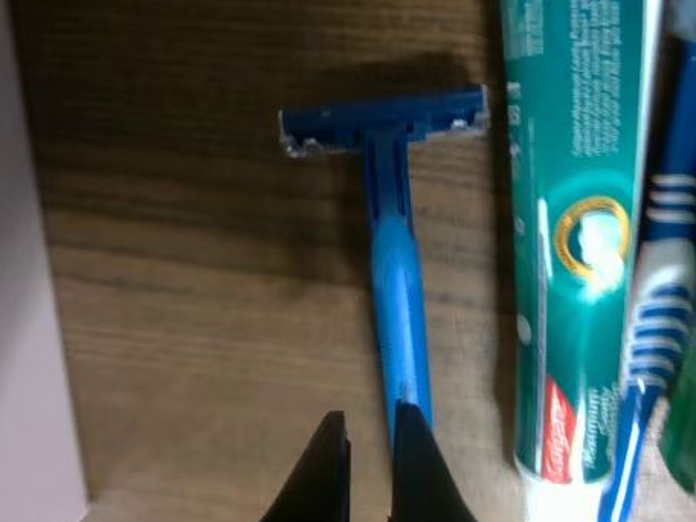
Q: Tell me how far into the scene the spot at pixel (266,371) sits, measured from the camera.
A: 133 millimeters.
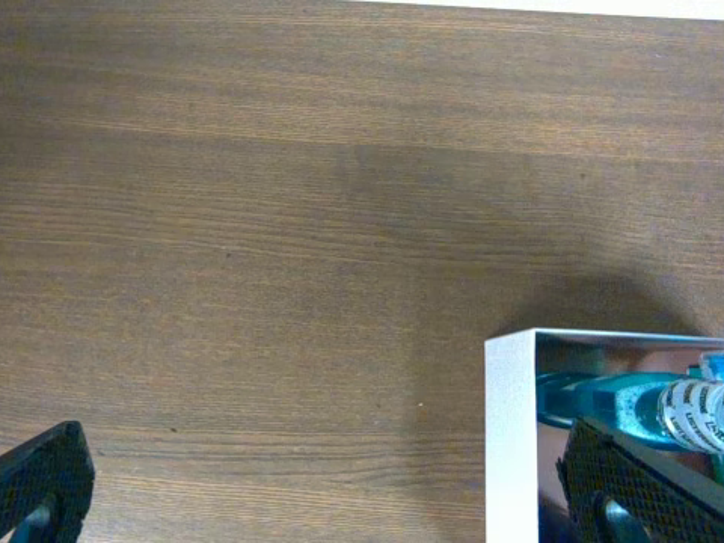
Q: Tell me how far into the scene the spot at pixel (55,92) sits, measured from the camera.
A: 425 millimeters.
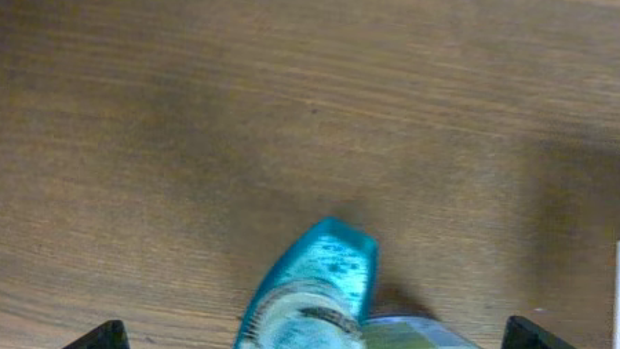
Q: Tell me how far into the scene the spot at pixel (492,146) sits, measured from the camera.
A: 297 millimeters.
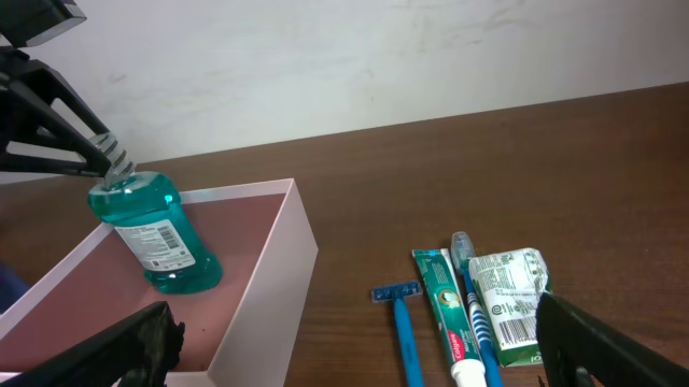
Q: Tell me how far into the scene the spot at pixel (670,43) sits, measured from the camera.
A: 493 millimeters.
